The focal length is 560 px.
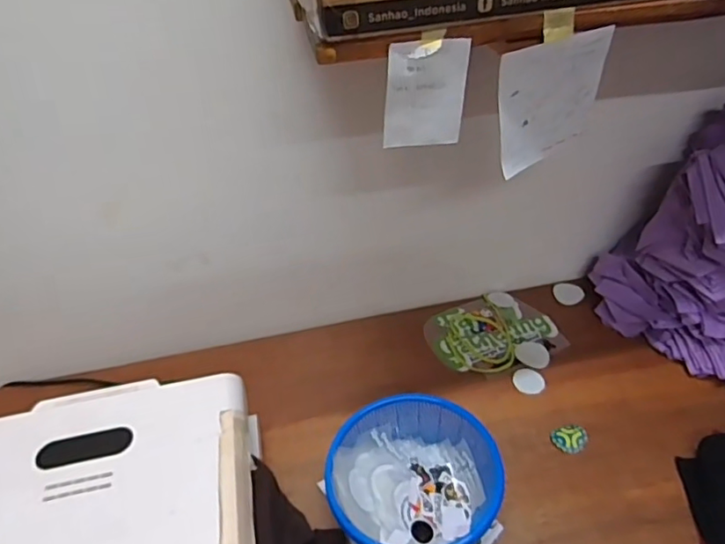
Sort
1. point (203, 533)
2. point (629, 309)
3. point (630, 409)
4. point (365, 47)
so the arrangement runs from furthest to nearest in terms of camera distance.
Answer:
point (629, 309), point (630, 409), point (203, 533), point (365, 47)

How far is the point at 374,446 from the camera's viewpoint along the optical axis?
85.4 centimetres

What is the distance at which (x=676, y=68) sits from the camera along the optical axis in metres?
1.157

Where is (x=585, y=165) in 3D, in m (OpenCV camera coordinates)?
(0.418, -0.199, 1.039)

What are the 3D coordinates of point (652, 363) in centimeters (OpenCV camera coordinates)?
(52.9, 16.7, 100.9)

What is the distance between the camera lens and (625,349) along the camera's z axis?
1.045 meters

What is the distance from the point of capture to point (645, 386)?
3.198ft

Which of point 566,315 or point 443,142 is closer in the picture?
point 443,142

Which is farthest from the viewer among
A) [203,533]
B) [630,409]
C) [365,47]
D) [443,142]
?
[630,409]

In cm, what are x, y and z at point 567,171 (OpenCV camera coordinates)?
(38.6, -18.9, 104.3)

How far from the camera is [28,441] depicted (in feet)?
2.536

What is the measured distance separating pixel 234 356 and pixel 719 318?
0.905 metres

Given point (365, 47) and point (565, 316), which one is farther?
point (565, 316)

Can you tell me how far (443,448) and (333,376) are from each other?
273 mm

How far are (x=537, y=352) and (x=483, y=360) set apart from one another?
104mm

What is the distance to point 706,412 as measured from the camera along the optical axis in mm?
917

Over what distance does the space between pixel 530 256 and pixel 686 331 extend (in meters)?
0.310

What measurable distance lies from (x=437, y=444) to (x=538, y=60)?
57.9 cm

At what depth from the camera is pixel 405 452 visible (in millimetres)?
861

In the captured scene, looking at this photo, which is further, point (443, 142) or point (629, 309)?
point (629, 309)

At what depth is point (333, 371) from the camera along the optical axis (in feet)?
3.497

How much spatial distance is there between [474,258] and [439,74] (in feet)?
2.060

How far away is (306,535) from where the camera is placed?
0.807 metres
